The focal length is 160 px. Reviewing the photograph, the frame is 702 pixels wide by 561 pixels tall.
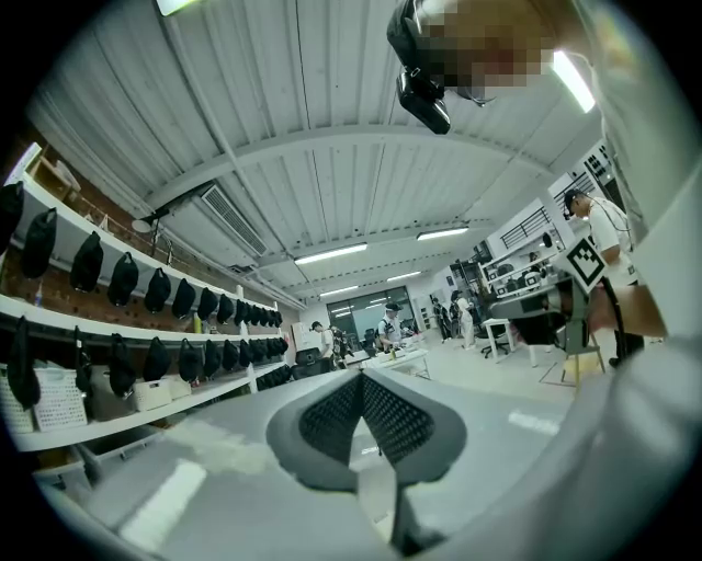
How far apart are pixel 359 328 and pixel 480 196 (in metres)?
4.325

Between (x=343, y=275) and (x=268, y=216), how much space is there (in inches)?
121.88

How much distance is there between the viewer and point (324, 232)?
2632 millimetres

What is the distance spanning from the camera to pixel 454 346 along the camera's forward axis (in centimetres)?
390.2

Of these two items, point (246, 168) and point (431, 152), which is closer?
point (246, 168)

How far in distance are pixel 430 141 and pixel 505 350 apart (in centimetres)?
339.6

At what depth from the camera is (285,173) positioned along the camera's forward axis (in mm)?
1442

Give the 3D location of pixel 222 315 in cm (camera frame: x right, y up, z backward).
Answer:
(-115.2, -24.8, -119.3)

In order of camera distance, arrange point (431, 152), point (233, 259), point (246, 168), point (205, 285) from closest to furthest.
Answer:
point (205, 285)
point (246, 168)
point (431, 152)
point (233, 259)

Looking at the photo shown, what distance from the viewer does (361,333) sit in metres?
4.807

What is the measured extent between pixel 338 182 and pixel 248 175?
38.41 inches

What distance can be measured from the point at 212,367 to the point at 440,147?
2959 mm

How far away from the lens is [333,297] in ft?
16.353

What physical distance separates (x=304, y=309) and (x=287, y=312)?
1.663 feet

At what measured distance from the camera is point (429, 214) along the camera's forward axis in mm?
2745

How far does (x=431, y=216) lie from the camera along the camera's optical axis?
110.78 inches

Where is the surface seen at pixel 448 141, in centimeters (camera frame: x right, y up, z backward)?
(88.3, 139.3, -117.1)

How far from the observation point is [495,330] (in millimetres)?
2581

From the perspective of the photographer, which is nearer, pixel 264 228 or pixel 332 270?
pixel 264 228

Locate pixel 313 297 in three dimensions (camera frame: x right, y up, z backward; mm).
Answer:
(-1298, -342, -4922)

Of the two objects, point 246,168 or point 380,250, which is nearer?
point 246,168

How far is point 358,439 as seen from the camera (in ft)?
4.800

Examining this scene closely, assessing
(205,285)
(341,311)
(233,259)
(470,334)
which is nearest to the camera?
(205,285)
